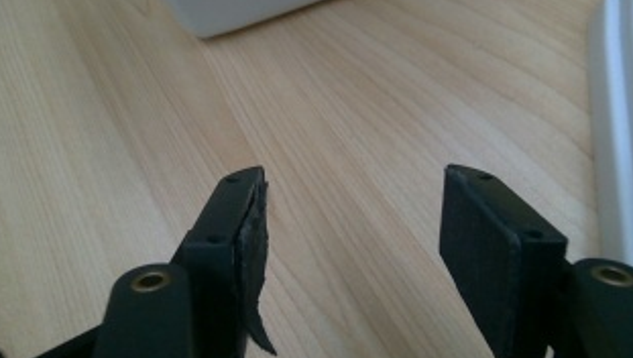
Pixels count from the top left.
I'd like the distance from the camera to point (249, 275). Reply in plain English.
The distance between the lens and point (249, 275) is 0.079m.
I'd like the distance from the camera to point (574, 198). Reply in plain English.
The distance between the lens and point (574, 198) is 0.154m.
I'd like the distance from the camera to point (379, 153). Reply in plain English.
The distance between the lens and point (379, 153) is 0.176m.
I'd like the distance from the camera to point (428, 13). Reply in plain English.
The distance between the lens and point (428, 13) is 0.201m.
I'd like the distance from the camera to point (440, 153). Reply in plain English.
The distance between the lens and point (440, 153) is 0.171m.
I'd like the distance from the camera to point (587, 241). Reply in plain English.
The distance between the lens and point (587, 241) is 0.147m.
